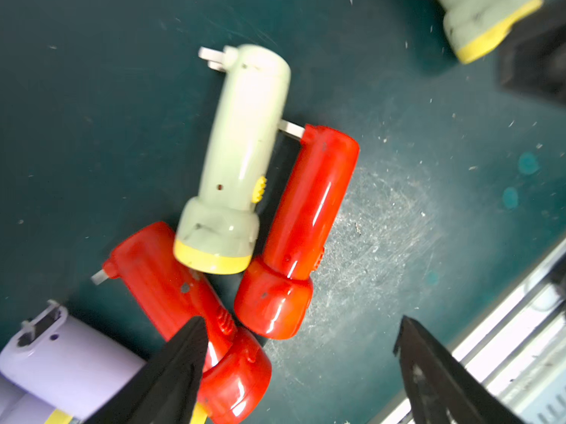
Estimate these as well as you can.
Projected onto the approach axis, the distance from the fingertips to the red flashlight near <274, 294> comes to 4.2 cm.
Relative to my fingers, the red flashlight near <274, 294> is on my left.
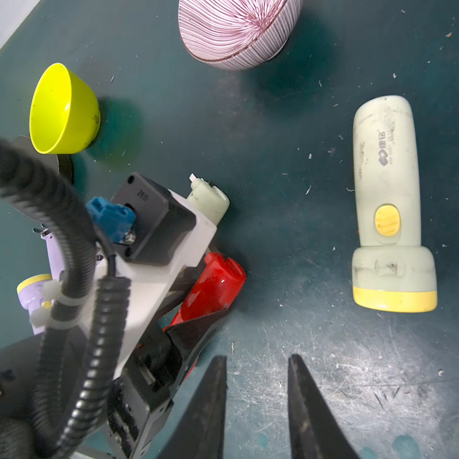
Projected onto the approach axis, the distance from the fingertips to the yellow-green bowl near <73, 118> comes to 28.5 cm.
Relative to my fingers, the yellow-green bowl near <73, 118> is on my left.
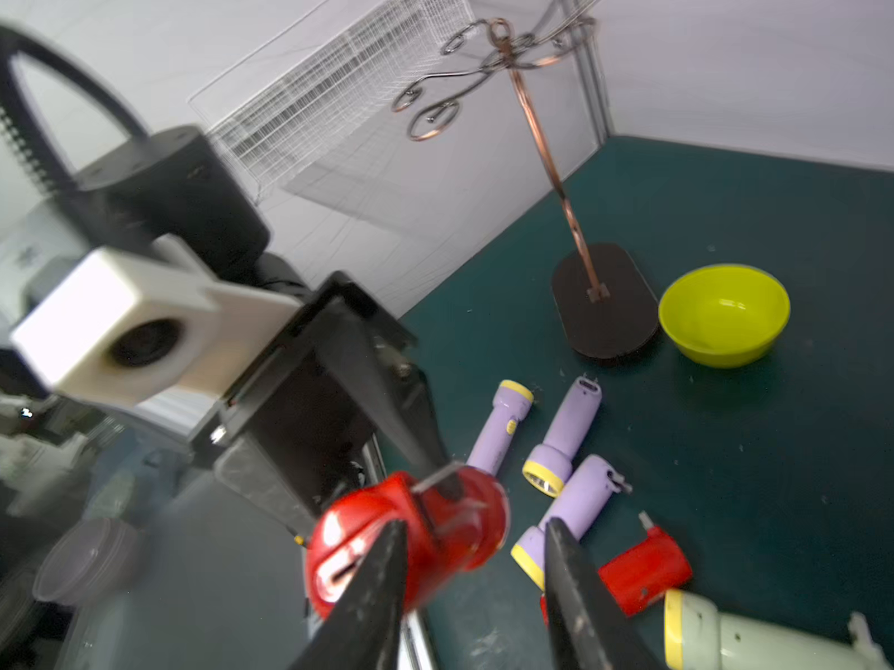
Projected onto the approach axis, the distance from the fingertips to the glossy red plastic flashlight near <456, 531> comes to 1.4 cm.
